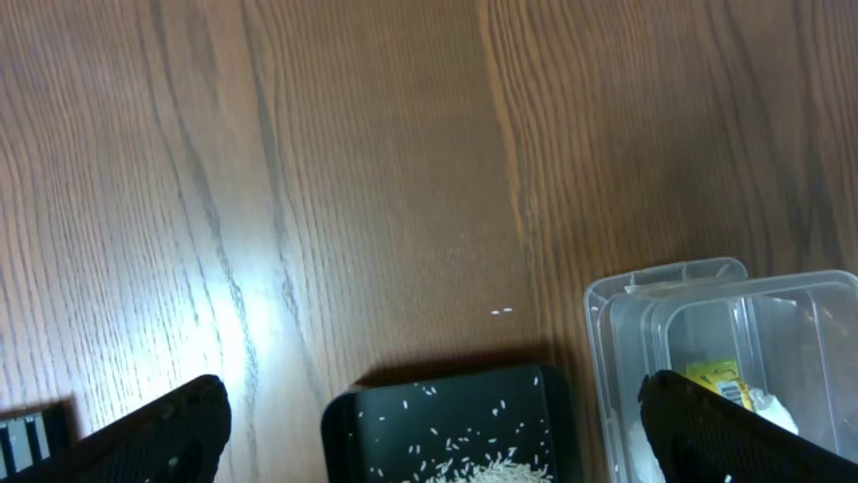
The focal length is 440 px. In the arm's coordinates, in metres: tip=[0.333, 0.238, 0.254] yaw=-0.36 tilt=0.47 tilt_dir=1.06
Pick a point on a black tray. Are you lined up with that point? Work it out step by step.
Black tray: pixel (453, 403)
Going straight down, the gripper lands at: (406, 286)
Error right in the picture ≈ 0.039 m
Error up in the picture ≈ -0.096 m
Picture right, in the arm's axes = (cos(yaw), sin(yaw)) = (cos(-0.36), sin(-0.36)) = (0.936, -0.352)
Picture up, in the arm's axes = (-sin(yaw), cos(yaw)) = (0.352, 0.936)
Move = error right · picture right + error up · picture up = 0.039 · (0.936, -0.352) + (-0.096) · (0.352, 0.936) = (0.003, -0.104) m
Target = tip + move = (0.333, 0.238) + (0.003, -0.104) = (0.336, 0.134) m
Length of the move = √(0.003² + (-0.104)²) = 0.104 m
Lined up (within 0.02 m)? 0.104 ≥ 0.02, so no
